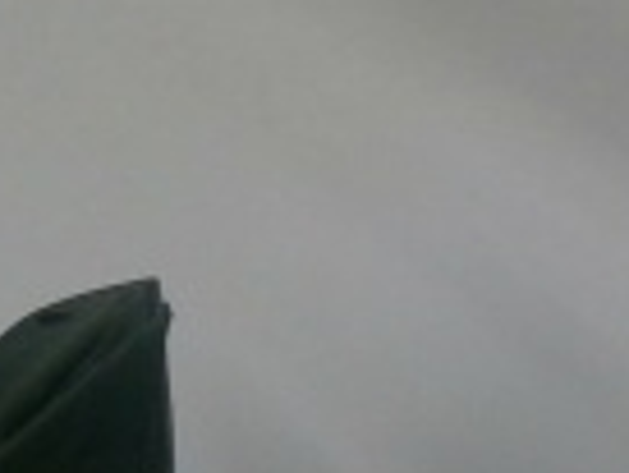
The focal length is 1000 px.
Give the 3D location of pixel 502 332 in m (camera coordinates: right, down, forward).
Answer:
(0.030, 0.015, 0.155)

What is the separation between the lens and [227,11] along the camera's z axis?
226mm

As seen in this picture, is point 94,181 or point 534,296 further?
point 94,181

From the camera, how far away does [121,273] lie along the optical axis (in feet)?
0.566

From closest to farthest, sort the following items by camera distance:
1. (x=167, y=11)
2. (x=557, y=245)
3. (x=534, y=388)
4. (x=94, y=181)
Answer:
(x=534, y=388)
(x=557, y=245)
(x=94, y=181)
(x=167, y=11)

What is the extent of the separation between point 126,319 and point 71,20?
0.156m

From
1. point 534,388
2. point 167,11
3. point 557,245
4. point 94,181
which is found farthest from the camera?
point 167,11

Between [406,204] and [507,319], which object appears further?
[406,204]

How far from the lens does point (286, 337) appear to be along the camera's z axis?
0.159 metres

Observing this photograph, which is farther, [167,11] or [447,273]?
[167,11]

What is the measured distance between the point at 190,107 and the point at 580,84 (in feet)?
0.254

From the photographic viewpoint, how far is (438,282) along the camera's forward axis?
163 millimetres

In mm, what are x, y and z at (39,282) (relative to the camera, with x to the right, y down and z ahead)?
(-44, 8, 173)

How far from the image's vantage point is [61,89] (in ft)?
0.690

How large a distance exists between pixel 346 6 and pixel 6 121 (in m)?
0.074

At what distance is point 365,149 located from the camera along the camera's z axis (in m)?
0.189

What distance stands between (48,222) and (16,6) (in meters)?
0.072

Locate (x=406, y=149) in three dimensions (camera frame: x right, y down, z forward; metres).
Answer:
(0.018, -0.016, 0.188)

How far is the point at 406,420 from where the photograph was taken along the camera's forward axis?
0.145 metres

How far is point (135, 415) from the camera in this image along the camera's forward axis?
84 mm

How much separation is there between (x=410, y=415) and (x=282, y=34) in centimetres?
10.2

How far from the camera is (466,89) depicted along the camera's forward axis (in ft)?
0.655
